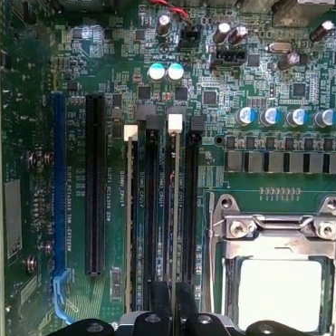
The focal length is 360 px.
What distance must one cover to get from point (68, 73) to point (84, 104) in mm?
17

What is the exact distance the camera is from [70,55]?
0.179m

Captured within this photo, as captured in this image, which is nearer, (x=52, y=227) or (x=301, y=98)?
(x=52, y=227)

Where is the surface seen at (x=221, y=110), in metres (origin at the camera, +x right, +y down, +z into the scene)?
(0.027, -0.029, 0.185)

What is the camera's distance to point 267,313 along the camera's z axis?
7.23 inches

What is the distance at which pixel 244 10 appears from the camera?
18.2 cm

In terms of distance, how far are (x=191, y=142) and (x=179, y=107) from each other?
0.064 feet

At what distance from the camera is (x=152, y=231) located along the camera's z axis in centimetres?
18.1

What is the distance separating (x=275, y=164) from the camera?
183 mm

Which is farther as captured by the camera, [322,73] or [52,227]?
[322,73]

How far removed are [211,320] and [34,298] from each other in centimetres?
7.5

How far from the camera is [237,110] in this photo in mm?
182

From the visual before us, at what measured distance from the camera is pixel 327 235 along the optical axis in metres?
0.188

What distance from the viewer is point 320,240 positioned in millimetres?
188

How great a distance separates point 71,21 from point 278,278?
16.7cm

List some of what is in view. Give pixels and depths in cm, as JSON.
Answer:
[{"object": "motherboard", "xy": [279, 70], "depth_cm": 18.8}, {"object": "CPU socket", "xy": [279, 274], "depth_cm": 18.4}]

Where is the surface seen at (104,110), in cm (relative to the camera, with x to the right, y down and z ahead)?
(-3.2, -2.9, 17.9)
